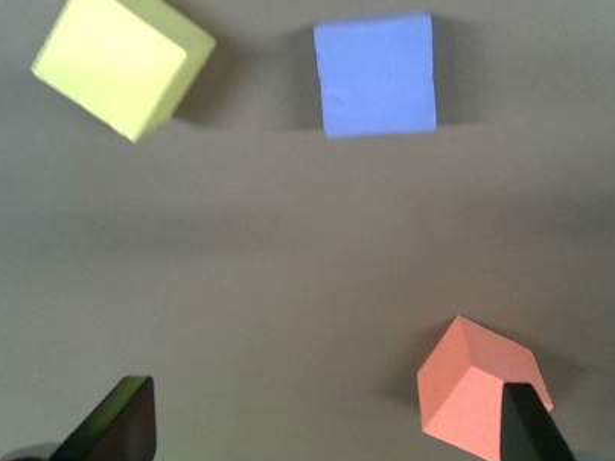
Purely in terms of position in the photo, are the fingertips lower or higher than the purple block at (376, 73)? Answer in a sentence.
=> The fingertips are lower in the photo.
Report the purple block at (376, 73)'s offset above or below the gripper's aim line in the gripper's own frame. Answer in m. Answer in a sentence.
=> The gripper's vertical error to the purple block at (376, 73), expressed in its own frame, is 0.109 m up.
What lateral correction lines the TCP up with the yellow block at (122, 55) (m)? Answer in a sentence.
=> For the fingers to line up with the yellow block at (122, 55), the hand should shift 0.116 m to the left.
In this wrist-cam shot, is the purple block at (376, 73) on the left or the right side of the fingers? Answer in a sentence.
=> To line up with the purple block at (376, 73), the gripper must shift right.
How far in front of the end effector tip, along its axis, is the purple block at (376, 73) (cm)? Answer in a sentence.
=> The purple block at (376, 73) lies ahead of the gripper tips, along the gripper axis, by 14.9 cm.
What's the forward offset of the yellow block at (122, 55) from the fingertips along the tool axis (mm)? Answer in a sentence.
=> The remaining forward travel before the fingers are even with the yellow block at (122, 55) is 151 mm.
